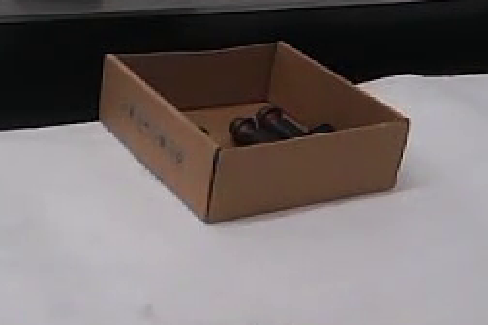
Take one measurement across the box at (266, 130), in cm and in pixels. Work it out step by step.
Real size ~ 18.5 cm
Edge pixels: (123, 142), (405, 120)
Size in the image = sqrt((405 - 123)**2 + (142 - 120)**2) = 283 px
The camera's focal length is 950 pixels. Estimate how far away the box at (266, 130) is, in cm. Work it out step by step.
Depth = focal length * real size / size in the image = 950 * 18.5 / 283 = 62.1 cm
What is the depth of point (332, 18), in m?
0.830
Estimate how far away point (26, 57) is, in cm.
68.6
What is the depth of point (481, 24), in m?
0.941
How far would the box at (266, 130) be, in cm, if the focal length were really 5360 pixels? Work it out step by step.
Depth = focal length * real size / size in the image = 5360 * 18.5 / 283 = 350.4 cm
